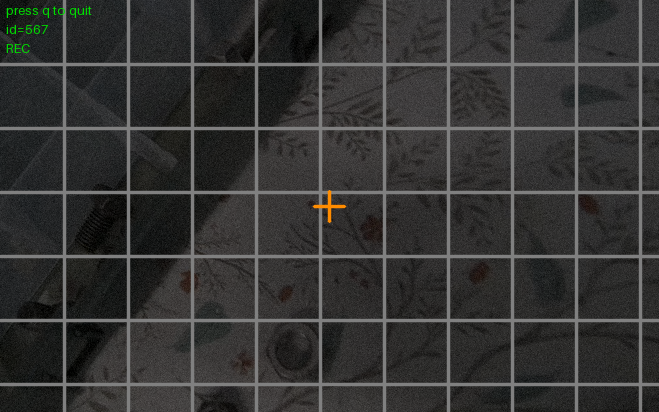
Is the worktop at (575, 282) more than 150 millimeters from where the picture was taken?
yes

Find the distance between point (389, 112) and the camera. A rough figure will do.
approximately 242 millimeters

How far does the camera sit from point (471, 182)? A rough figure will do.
approximately 224 millimeters

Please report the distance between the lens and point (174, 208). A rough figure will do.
approximately 197 millimeters

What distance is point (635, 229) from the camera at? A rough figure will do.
approximately 210 millimeters

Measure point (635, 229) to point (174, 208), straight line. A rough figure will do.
approximately 192 millimeters

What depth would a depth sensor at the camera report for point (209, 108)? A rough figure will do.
approximately 255 millimeters

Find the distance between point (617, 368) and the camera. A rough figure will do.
approximately 191 millimeters

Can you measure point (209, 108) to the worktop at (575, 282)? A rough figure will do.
approximately 195 millimeters

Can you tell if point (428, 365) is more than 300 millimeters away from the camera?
no

